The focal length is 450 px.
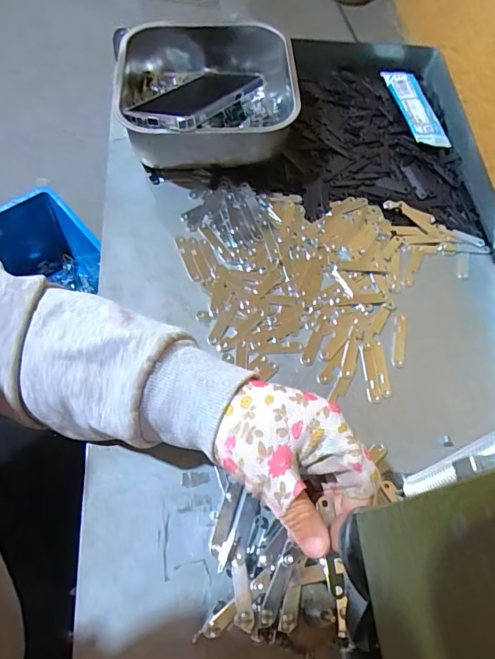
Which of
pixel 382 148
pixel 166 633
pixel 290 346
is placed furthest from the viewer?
pixel 382 148

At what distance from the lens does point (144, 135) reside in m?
0.42

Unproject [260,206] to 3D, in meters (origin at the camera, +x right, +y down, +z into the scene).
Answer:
(0.014, -0.126, 0.472)

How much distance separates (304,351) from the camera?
399mm

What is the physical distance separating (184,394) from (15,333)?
12.5cm

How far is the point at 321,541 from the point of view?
251mm

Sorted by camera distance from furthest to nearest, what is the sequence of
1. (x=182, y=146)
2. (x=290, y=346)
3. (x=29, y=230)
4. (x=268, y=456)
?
(x=29, y=230) → (x=182, y=146) → (x=290, y=346) → (x=268, y=456)

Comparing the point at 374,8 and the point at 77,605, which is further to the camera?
the point at 374,8

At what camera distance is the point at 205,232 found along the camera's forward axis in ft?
1.47

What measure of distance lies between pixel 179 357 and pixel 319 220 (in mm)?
250

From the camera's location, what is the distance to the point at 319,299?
420mm

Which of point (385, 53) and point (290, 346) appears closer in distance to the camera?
point (290, 346)

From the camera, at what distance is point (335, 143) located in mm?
512

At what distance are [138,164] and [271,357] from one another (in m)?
0.25

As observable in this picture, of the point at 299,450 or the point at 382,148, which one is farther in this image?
the point at 382,148

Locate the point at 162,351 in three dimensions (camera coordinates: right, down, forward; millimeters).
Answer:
(-53, 14, 279)

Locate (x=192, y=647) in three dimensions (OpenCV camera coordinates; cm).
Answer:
(-3.5, 20.5, 28.1)

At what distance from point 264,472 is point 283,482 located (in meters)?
0.01

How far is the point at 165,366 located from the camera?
0.28 m

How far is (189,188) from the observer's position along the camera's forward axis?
475 millimetres

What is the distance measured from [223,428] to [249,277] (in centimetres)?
19.5

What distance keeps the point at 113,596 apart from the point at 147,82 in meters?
0.52

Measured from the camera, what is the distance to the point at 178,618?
0.943ft
